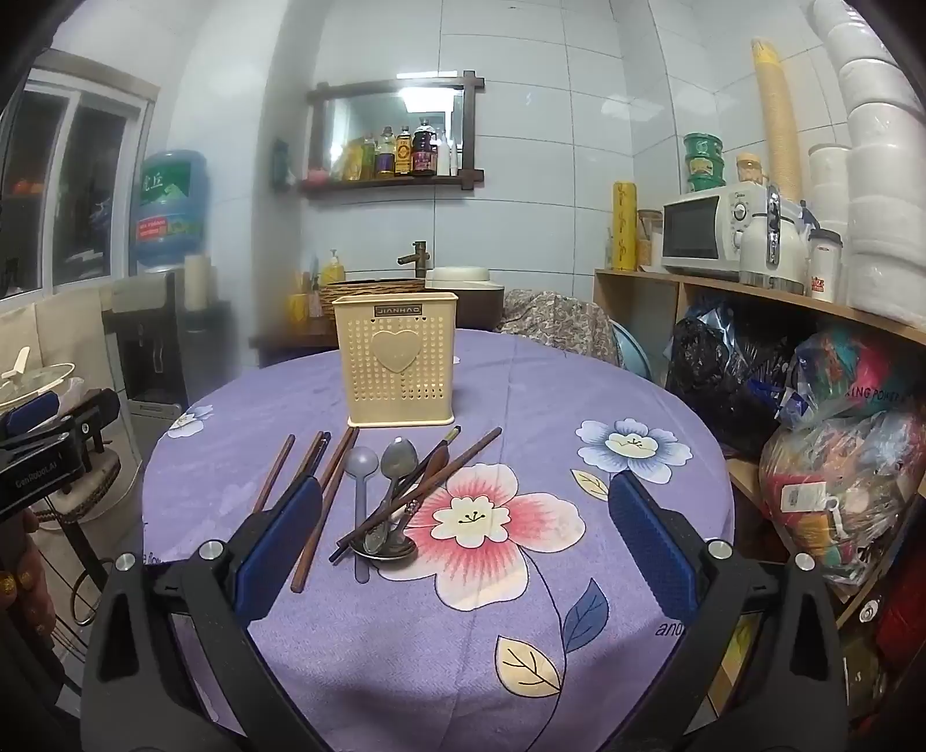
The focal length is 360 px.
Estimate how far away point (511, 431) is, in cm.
42.0
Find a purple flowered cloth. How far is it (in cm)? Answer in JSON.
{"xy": [522, 633], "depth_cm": 16.5}
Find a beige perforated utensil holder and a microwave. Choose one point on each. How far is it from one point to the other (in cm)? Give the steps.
Beige perforated utensil holder: at (393, 341), depth ~ 39.6 cm
Microwave: at (705, 222), depth ~ 78.0 cm
Offset in the image plane ~ 86.6 cm
Depth offset = 78.0 - 39.6 = 38.4 cm
Straight-line distance = sqrt(offset in the image plane**2 + depth offset**2) = sqrt(86.6**2 + 38.4**2) = 94.7 cm
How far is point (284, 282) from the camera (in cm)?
125.8
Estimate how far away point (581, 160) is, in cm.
129.7
